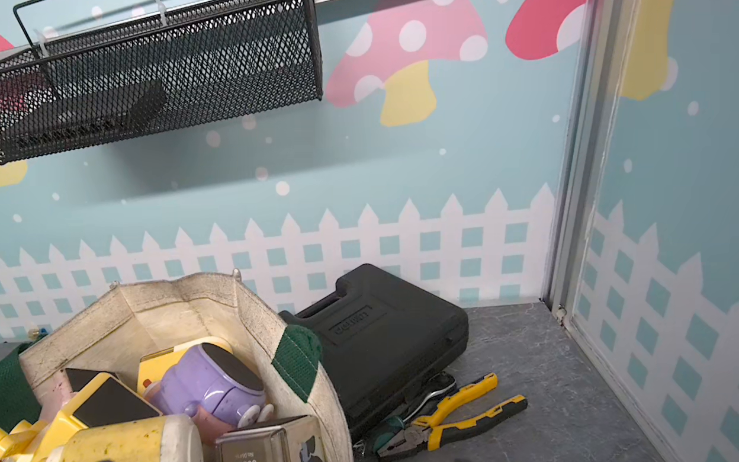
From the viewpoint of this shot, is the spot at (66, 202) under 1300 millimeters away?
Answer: Yes
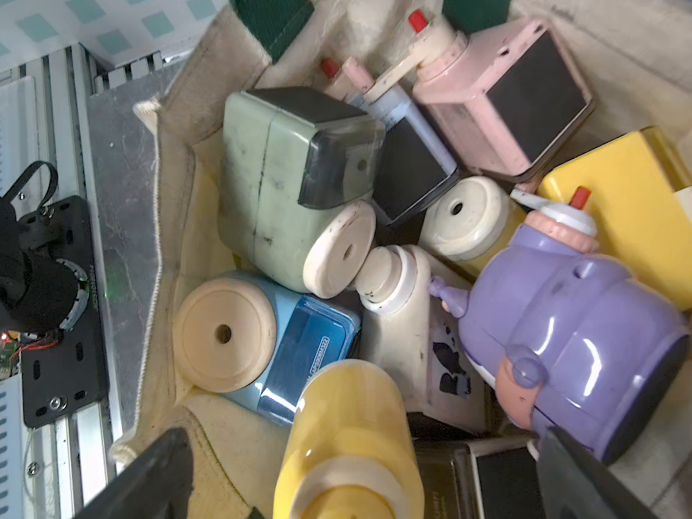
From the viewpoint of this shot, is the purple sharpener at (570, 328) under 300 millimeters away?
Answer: Yes
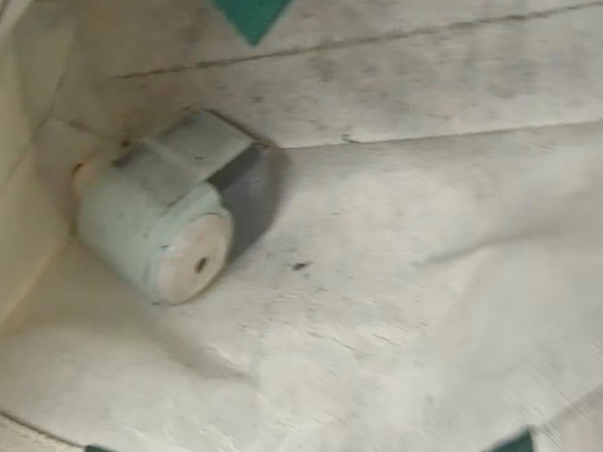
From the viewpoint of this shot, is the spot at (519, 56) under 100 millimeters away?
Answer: No
